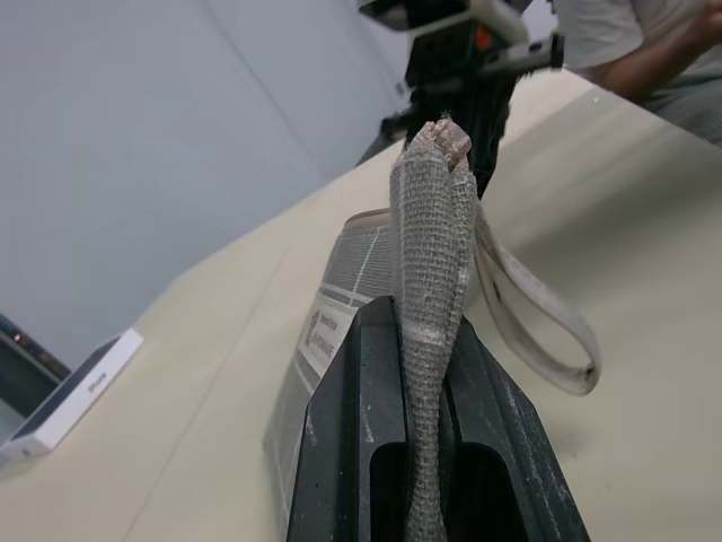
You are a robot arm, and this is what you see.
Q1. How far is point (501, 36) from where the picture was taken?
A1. Approx. 20.0 centimeters

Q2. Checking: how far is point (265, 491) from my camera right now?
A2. Approx. 22.1 centimeters

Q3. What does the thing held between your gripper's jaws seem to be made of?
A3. It seems to be made of a coarse woven fabric.

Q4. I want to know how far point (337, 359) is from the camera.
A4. Approx. 7.4 centimeters

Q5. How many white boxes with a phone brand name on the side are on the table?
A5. Just one

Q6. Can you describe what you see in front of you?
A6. My dark gripper is holding a folded piece of greyish woven material with a strap-like loop hanging off to the right, above a pale cream tabletop. A white box sits on the left, and a patterned grey item with a pale label is behind the gripper. Farther back there is a black device, and part of a person is visible in the top right corner.

